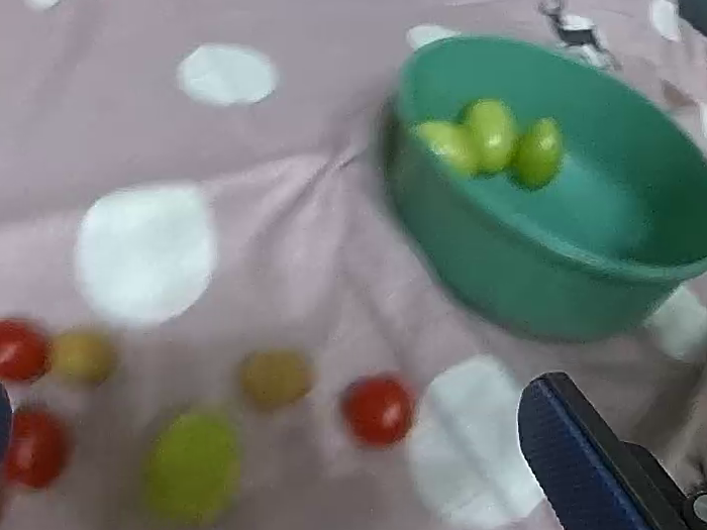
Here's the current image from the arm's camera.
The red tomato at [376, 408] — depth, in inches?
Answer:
9.3
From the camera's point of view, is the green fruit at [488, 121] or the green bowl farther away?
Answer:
green fruit
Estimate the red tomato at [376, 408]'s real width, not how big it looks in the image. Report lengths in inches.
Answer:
1.1
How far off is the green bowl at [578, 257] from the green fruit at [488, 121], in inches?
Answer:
6.5
